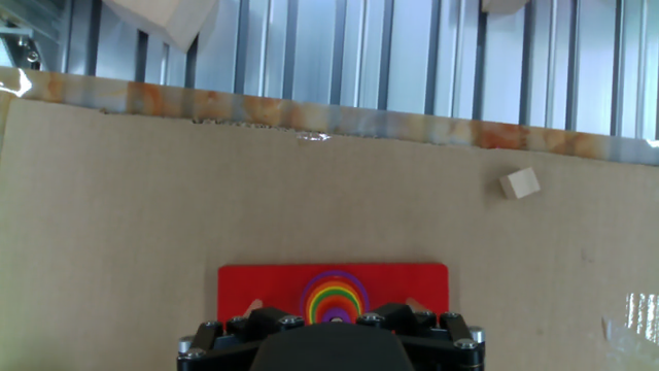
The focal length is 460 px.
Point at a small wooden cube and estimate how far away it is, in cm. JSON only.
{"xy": [520, 184], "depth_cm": 36.2}
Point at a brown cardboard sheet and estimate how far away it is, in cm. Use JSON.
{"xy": [147, 200], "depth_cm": 36.8}
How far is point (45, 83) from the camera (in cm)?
37.1
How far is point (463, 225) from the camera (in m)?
0.378
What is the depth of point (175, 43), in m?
0.360
